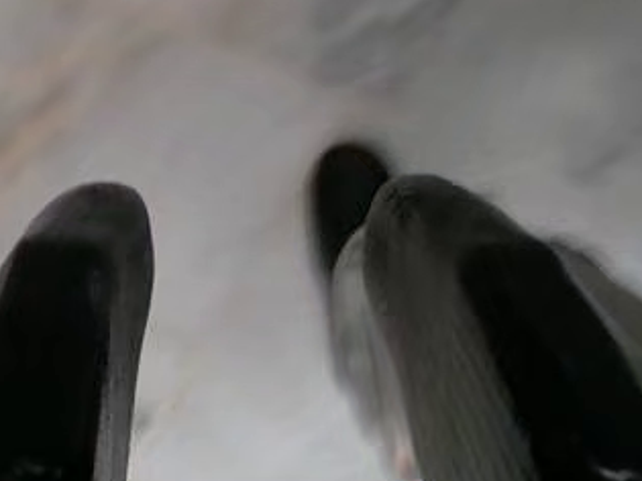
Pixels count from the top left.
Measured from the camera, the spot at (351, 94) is 62.9 cm away.
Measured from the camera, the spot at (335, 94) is 63.0 cm away.
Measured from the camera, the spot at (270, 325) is 65.5 cm away.
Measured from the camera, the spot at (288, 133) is 63.5 cm away.
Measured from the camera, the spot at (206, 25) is 62.9 cm away.
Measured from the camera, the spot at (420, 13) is 62.2 cm away.
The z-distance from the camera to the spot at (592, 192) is 63.1 cm.
